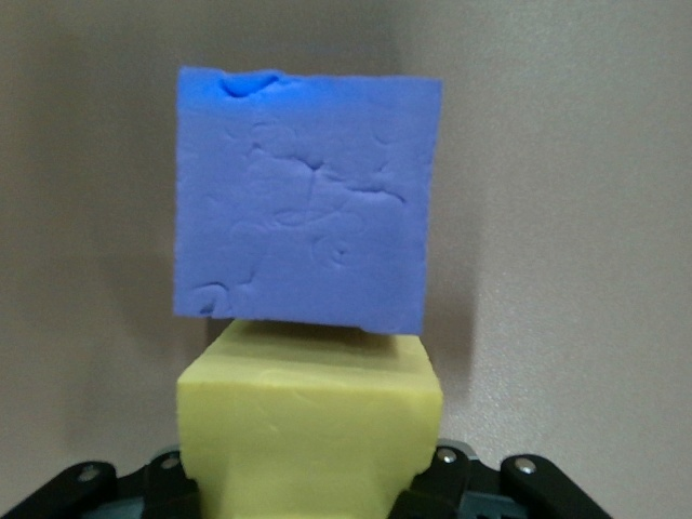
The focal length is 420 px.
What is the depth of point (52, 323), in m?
0.172
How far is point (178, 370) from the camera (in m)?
0.166
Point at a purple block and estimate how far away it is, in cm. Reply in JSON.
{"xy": [301, 224], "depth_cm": 9.7}
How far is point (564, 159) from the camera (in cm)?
14.5
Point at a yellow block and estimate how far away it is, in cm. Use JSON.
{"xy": [306, 422], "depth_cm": 10.0}
